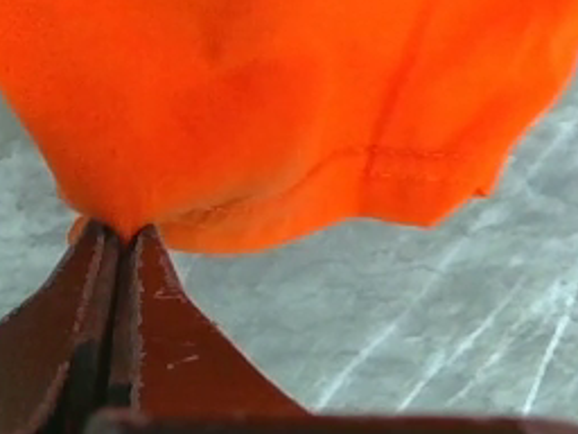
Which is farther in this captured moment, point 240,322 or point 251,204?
point 240,322

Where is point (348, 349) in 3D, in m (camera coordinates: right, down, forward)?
(0.016, 0.038, 0.267)

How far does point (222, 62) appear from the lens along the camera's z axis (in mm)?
190

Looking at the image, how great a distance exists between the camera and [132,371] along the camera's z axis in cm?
8.4

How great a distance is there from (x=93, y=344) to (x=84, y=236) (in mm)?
44

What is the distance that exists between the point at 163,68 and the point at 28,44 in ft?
0.098

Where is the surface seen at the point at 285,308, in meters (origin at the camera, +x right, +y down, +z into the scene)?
(-0.002, 0.025, 0.249)

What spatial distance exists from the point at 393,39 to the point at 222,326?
3.57 inches

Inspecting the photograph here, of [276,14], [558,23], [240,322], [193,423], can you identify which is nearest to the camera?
[193,423]

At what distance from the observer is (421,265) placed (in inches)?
10.18

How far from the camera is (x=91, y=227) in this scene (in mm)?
137

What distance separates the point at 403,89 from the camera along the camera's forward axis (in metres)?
0.213

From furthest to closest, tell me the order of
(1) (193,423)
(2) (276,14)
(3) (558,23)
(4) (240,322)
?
(4) (240,322) → (3) (558,23) → (2) (276,14) → (1) (193,423)

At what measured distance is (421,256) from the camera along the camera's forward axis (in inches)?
10.11

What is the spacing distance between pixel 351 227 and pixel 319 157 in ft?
0.107

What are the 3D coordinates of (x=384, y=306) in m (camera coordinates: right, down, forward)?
(0.027, 0.025, 0.263)

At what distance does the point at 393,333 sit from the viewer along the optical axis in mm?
270

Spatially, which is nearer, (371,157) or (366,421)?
(366,421)

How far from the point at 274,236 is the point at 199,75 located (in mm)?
50

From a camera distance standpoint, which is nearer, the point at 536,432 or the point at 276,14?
the point at 536,432

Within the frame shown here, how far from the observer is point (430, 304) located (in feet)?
0.882

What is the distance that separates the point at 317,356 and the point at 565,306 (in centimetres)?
8.3

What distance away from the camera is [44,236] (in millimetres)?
207
